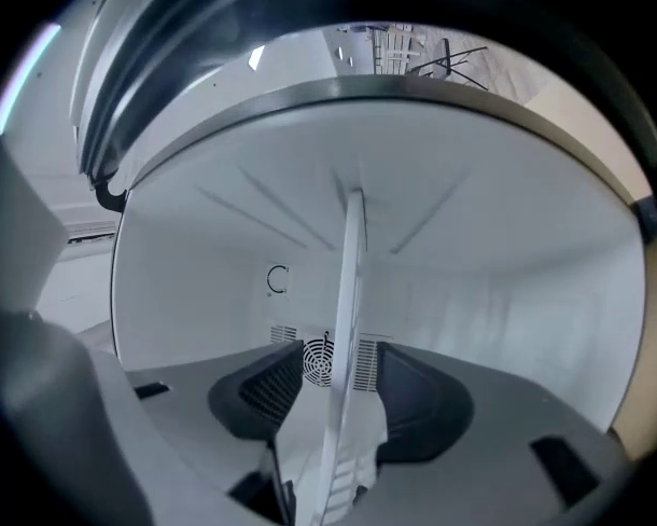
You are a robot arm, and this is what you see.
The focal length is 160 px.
Between the surface at x=385, y=327 and the shelf at x=349, y=268, the lens is nearest to the shelf at x=349, y=268.
The distance of the surface at x=435, y=296 from the shelf at x=349, y=268 is about 20.9 centimeters.
The camera's distance to the surface at x=268, y=318 is greater than its distance to the surface at x=435, y=296 by 5.6 centimeters.
